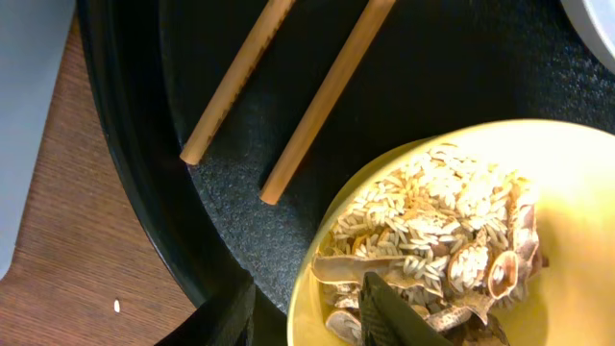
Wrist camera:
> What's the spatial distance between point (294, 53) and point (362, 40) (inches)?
around 1.0 in
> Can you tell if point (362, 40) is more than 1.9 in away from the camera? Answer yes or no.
yes
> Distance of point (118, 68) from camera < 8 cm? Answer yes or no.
no
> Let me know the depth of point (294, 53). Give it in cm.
around 11.5 cm
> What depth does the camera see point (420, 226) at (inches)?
around 4.5 in
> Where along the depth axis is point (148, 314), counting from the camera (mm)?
around 151 mm
